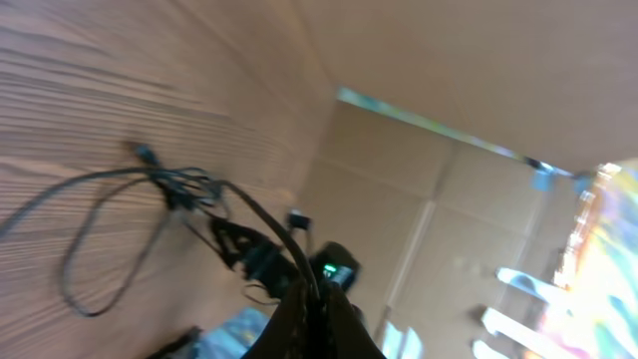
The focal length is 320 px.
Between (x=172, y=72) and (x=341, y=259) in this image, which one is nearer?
(x=172, y=72)

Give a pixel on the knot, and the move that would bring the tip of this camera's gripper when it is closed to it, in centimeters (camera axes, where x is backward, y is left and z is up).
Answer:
(182, 189), offset (-42.0, 21.7, 1.8)

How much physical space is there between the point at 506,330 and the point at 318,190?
74.1cm

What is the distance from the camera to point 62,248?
1.164 ft

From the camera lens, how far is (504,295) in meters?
1.00

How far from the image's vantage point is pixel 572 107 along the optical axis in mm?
647

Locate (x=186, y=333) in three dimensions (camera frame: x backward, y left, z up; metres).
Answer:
(-0.740, 0.306, -0.353)

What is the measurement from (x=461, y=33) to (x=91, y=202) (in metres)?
0.62

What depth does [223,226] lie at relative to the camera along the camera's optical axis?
47.6cm

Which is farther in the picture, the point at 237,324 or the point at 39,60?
the point at 237,324

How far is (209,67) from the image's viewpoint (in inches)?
18.29

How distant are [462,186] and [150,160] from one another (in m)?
0.93

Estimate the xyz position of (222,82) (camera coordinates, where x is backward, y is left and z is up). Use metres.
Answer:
(-0.505, 0.152, 0.152)

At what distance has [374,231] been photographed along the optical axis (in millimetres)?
1096

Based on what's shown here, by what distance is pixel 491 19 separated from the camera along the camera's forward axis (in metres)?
0.51

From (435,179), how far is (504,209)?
23.2 centimetres

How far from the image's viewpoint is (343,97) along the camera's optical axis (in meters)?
1.15

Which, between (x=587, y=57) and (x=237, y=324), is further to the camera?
(x=237, y=324)
